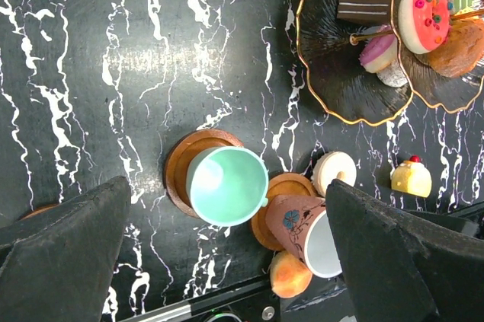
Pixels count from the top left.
Q1. Lateral offset, tool tip to the donut at (x=424, y=6) in inches? Count right as positive.
A1. +7.4

Q2. how far do the fingers have to go forward to get to the donut at (x=424, y=6)
Answer in inches.
A2. 8.7

